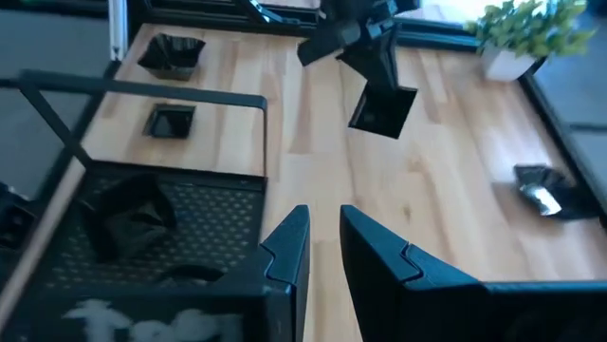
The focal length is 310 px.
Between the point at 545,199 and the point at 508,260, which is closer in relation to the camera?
the point at 508,260

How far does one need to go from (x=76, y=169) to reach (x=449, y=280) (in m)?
0.465

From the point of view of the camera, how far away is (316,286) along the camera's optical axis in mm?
346

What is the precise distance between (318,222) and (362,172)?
0.341ft

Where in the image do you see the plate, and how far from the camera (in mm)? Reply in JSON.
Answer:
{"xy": [381, 107], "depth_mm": 357}

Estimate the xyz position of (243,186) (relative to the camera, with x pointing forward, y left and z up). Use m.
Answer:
(0.406, 0.078, -0.021)

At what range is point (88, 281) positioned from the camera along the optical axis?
32.3 cm

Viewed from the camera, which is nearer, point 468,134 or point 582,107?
point 468,134

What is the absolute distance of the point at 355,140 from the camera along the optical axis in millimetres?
471

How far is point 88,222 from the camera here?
33.5 cm

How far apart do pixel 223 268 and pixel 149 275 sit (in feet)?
0.259

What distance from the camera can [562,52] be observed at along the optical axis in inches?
19.41

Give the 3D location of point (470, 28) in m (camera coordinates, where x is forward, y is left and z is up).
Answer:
(0.562, -0.310, 0.262)

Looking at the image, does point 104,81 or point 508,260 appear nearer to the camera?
point 104,81

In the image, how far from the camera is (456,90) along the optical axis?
0.562 meters

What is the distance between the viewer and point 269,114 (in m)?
0.483

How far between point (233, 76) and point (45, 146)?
29.0 centimetres

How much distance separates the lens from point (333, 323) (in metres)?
0.326
